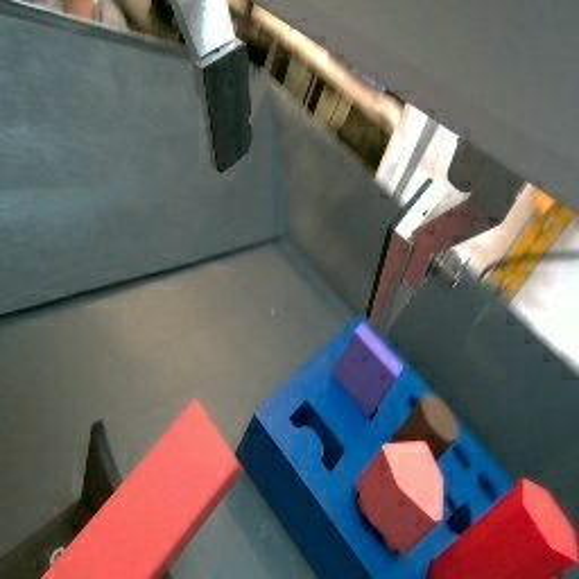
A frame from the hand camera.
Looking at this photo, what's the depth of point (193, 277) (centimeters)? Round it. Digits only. 46
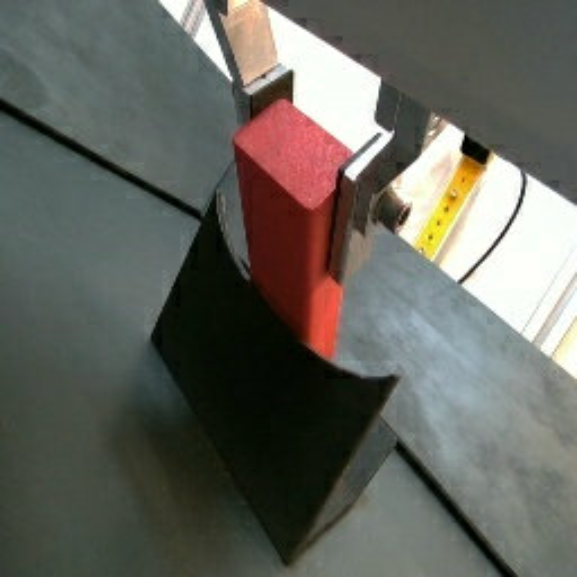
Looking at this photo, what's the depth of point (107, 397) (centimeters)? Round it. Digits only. 15
